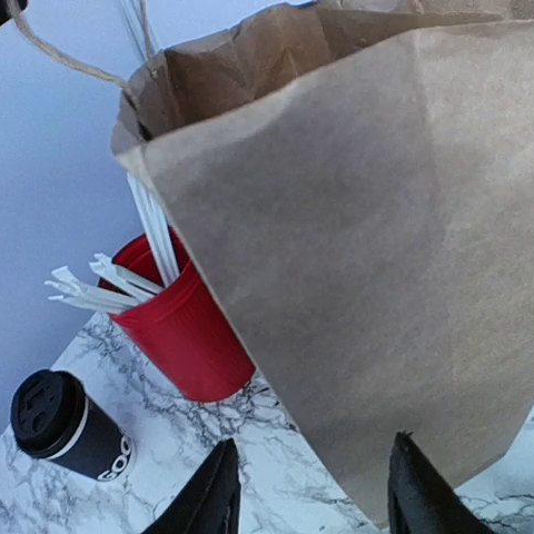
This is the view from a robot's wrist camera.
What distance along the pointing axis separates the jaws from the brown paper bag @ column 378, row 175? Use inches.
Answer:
Roughly 0.3 inches
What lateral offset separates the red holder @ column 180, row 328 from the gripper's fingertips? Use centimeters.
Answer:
10.6 centimeters left
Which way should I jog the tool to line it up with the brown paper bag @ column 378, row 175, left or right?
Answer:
Right
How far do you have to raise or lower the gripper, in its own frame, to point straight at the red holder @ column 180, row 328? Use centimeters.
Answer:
9.2 centimeters down
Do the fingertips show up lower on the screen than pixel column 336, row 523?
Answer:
No
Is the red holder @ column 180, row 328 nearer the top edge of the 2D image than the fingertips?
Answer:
Yes
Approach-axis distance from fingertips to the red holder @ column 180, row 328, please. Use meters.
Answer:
Roughly 0.187 meters
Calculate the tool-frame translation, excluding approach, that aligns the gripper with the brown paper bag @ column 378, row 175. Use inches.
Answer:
0.5 inches right, 2.8 inches up
